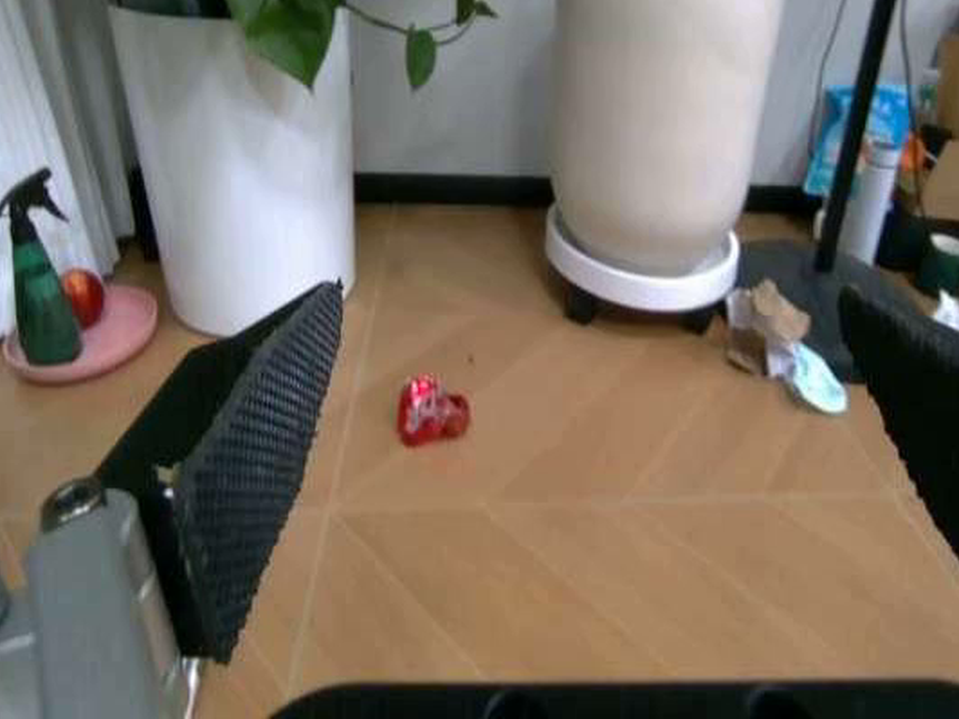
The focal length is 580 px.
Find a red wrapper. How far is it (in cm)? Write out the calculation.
Location: (433, 411)
Edge pixels: (397, 410), (469, 410)
Size in the image = 469 − 397 = 72 px
Real size ≈ 11.0 cm
Distance from the camera = focal length × real size ÷ size in the image = 580 × 11.0 ÷ 72 = 88.6 cm
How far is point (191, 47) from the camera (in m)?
0.853
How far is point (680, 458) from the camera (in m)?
0.880
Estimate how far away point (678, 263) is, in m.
1.059
